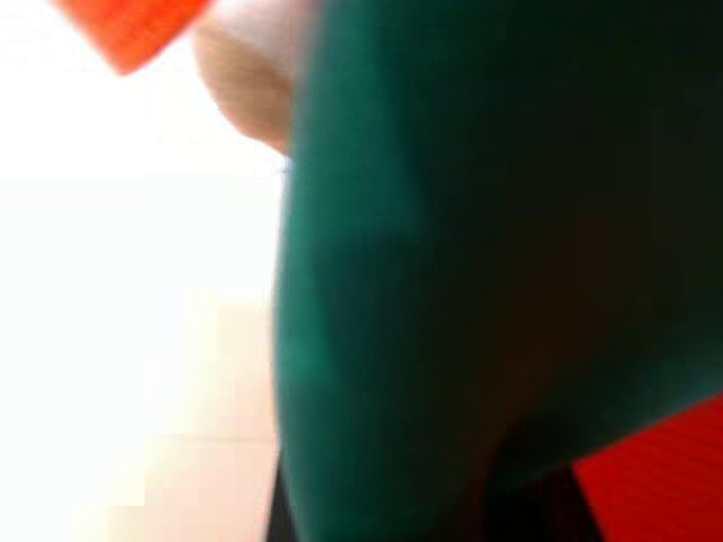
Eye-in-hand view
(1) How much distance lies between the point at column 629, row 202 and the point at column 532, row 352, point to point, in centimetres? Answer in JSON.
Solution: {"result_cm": 2.1}
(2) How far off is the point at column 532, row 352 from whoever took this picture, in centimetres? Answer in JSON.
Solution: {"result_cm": 5.5}
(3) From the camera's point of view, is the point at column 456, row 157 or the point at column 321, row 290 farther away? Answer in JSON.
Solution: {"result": "point at column 321, row 290"}
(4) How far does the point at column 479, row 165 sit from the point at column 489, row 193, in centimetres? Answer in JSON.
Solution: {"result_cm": 1.4}
